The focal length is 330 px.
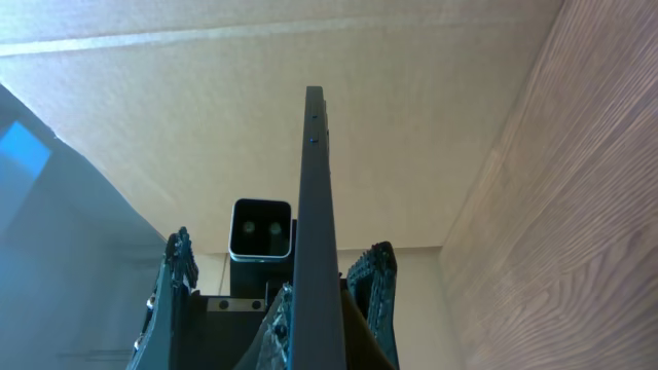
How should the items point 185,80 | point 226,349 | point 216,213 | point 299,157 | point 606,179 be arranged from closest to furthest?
point 226,349 → point 606,179 → point 185,80 → point 299,157 → point 216,213

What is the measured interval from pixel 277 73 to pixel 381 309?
39.9 cm

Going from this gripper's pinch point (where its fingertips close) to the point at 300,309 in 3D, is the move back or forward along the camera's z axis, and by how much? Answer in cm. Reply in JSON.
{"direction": "back", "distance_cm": 3.1}

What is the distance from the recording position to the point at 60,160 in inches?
89.76

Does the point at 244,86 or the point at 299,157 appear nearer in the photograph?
the point at 244,86

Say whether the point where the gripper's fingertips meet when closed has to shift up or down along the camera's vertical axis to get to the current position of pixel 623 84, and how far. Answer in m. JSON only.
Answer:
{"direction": "up", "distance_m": 0.130}

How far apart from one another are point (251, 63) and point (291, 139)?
158 mm

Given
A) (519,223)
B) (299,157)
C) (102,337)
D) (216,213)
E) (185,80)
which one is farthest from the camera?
(102,337)

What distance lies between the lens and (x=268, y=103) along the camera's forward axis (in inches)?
20.46

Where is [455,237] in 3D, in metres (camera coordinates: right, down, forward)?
(0.322, 0.135, 0.825)

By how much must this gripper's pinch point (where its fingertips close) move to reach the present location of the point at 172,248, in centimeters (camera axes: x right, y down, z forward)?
(-6.6, -0.7, 4.8)

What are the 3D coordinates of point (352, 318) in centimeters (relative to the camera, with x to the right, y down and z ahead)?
(0.6, 2.9, 7.3)

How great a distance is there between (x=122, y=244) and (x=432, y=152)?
109.11 inches

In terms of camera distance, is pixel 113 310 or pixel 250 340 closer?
pixel 250 340

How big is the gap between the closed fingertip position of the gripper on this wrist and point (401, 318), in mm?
913

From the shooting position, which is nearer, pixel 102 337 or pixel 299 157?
pixel 299 157

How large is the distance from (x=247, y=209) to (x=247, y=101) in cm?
32.5

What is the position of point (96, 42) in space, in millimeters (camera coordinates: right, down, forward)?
(-309, -189, 443)

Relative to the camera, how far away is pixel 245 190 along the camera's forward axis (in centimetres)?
72.1

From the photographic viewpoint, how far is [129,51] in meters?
0.453

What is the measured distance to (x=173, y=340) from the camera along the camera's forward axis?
0.493 ft

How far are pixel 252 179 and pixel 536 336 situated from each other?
22.05 inches

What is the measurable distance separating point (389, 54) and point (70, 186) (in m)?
2.659

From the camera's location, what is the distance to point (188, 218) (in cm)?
82.8

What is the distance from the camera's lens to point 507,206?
1.843 feet

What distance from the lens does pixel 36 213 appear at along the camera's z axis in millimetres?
2107

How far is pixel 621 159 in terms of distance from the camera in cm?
32.9
